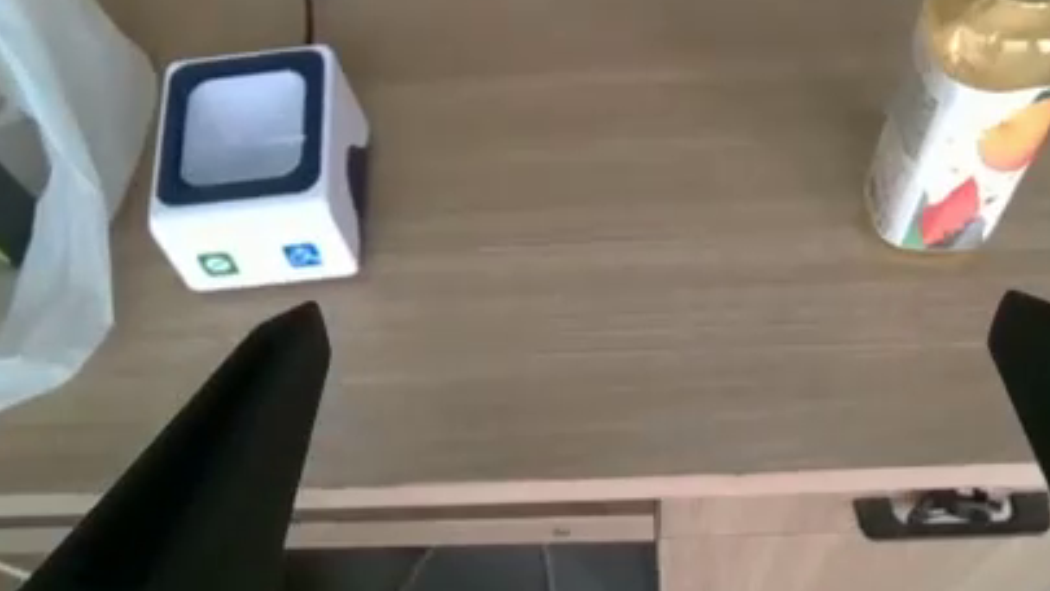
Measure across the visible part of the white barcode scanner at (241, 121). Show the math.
Real span: about 10.7 cm
Opposite edges: (162, 121), (366, 121)
Span in pixels = 366 - 162 = 204 px
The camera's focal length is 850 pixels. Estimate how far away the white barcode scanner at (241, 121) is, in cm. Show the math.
Depth = focal length * real span / span in pixels = 850 * 10.7 / 204 = 44.6 cm
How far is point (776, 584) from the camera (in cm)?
66.1
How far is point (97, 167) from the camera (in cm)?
47.0
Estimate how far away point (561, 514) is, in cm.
50.1
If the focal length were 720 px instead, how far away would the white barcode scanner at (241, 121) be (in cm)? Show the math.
Depth = focal length * real span / span in pixels = 720 * 10.7 / 204 = 37.8 cm
